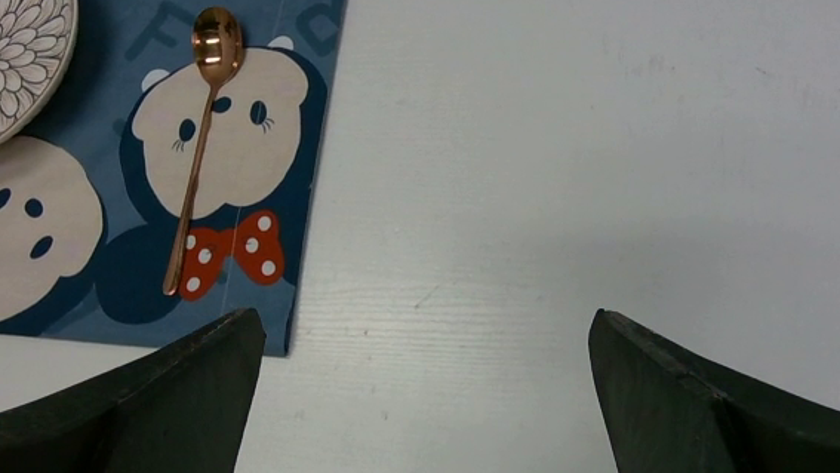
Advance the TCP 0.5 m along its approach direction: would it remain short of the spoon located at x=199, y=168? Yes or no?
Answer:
No
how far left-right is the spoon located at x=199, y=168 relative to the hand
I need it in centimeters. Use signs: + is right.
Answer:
-15.7
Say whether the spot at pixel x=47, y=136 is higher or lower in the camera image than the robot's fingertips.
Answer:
Higher
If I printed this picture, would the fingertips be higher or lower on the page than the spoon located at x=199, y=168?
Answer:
Lower
